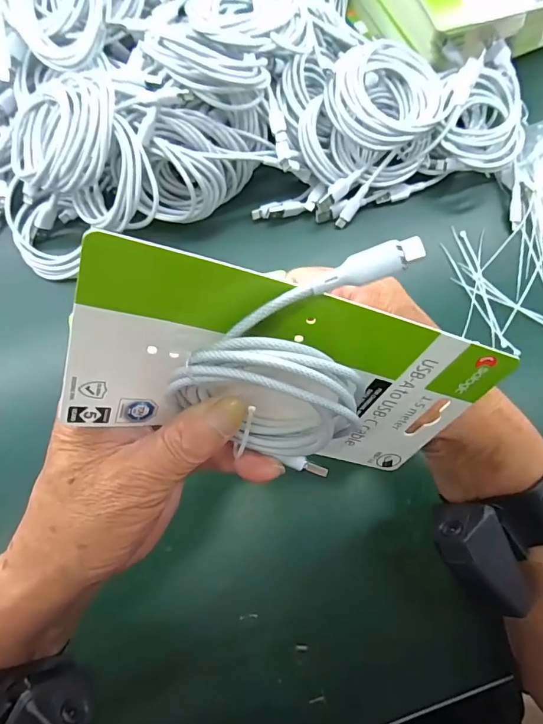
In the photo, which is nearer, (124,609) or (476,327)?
(124,609)

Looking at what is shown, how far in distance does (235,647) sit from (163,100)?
1.271ft

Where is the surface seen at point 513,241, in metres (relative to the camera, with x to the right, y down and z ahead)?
(0.215, -0.107, 0.405)

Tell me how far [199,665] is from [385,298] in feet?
0.91

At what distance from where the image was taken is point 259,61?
1.132ft

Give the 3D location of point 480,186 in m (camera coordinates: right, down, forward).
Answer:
(0.195, -0.164, 0.425)

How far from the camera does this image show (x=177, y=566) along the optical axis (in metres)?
0.34

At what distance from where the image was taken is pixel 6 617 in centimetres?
20.0

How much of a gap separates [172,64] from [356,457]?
29.3 cm

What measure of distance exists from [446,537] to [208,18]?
39.3 cm

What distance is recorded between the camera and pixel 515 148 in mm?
399

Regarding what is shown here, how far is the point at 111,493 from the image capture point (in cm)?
19.2

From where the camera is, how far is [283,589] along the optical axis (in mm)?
338

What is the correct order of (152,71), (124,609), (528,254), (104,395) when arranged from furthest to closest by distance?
1. (528,254)
2. (152,71)
3. (124,609)
4. (104,395)

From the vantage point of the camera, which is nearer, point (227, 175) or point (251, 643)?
point (251, 643)

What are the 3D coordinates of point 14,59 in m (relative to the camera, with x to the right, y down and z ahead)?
(-0.205, -0.241, 0.364)

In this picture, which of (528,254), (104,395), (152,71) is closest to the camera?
(104,395)

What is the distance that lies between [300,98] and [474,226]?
189 mm

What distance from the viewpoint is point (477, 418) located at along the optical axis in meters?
0.24

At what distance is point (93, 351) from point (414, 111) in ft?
1.14

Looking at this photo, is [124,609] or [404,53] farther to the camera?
[404,53]

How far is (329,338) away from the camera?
0.19m

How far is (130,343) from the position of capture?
0.18 metres
